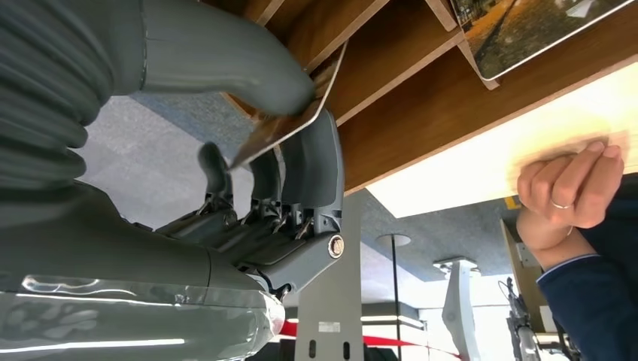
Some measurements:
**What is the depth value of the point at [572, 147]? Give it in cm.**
33.3

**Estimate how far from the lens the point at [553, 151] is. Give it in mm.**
341

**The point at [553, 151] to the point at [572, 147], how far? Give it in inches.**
0.7

